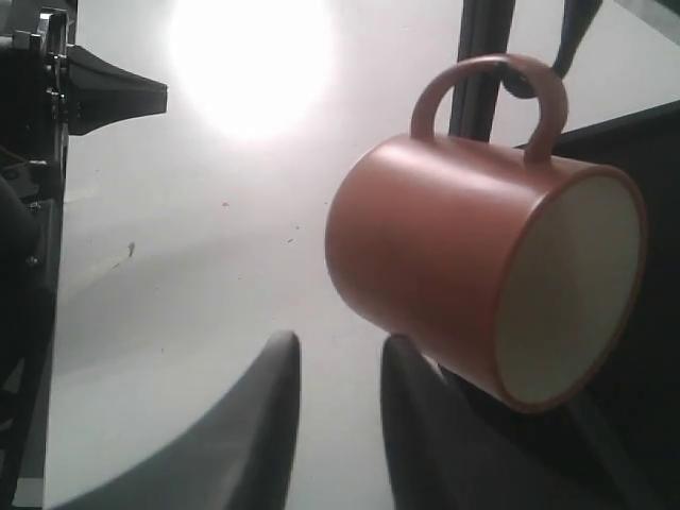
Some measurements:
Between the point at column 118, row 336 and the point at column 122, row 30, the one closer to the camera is the point at column 118, row 336.
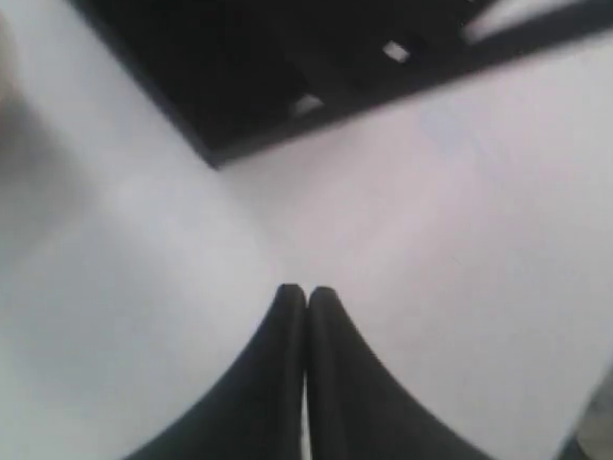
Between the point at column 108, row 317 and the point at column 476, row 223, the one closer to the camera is the point at column 108, row 317.
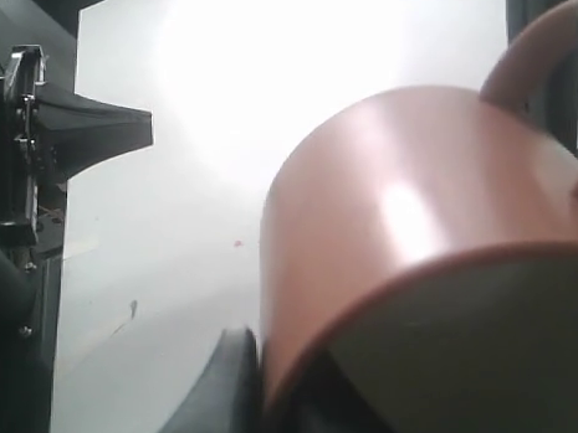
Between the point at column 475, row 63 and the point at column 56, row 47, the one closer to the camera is the point at column 475, row 63.
